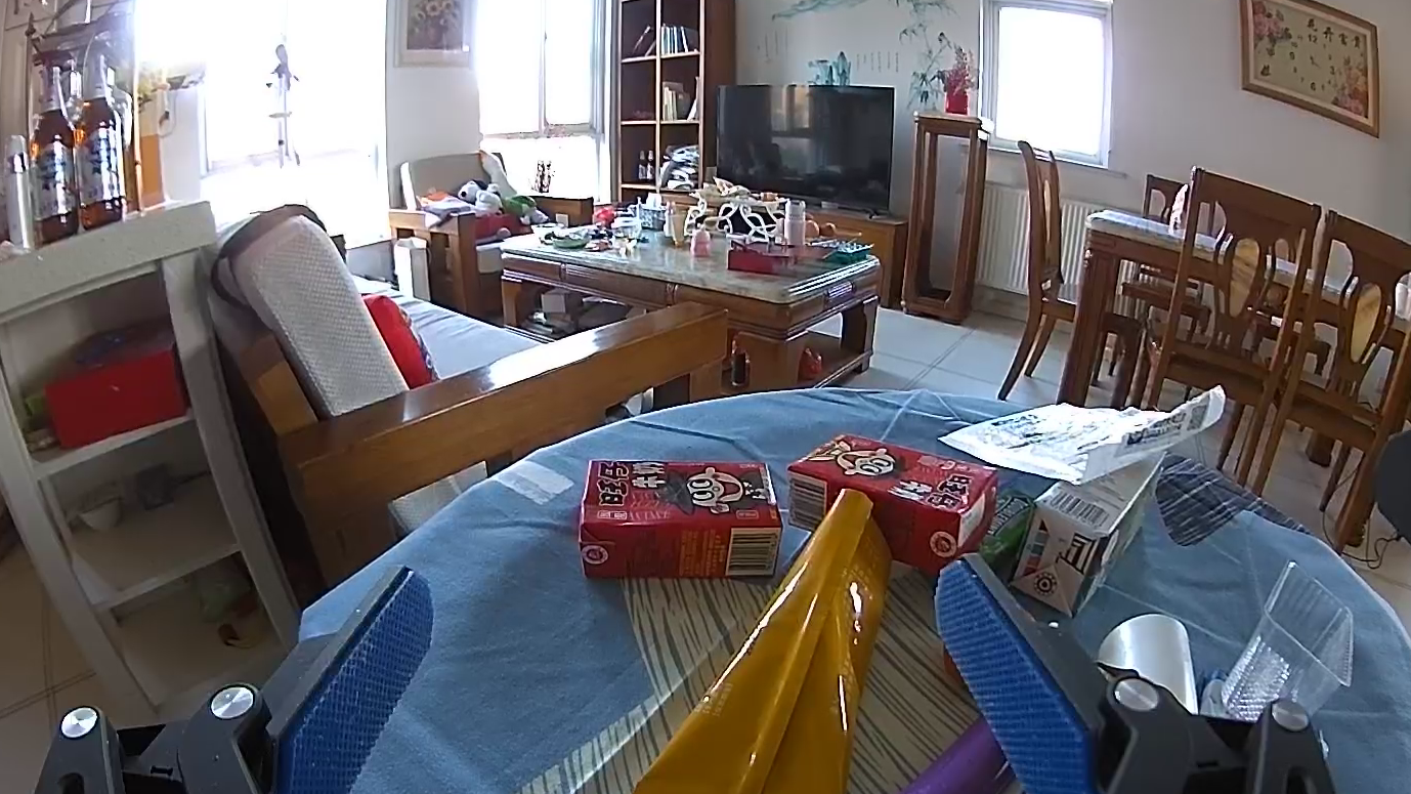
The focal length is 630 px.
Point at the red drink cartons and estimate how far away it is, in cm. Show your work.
Position in the image: (681, 520)
Edge pixels: (578, 519), (781, 519)
Apparent size = 781 - 578 = 203 px
True size ≈ 8.8 cm
Distance from the camera = focal length * true size / apparent size = 630 * 8.8 / 203 = 27.3 cm
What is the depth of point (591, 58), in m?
4.222
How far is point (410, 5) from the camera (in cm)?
297.7
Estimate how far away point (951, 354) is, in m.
2.721
